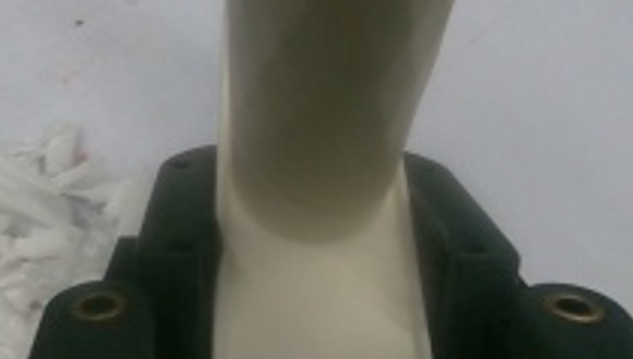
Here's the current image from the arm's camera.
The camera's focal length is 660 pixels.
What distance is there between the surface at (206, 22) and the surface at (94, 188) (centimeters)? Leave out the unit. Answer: 9.0
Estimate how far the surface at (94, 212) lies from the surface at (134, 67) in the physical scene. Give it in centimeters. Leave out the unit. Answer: 6.4
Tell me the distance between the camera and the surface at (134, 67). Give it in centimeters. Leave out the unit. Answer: 23.0
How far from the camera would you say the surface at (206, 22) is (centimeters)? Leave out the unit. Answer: 25.3
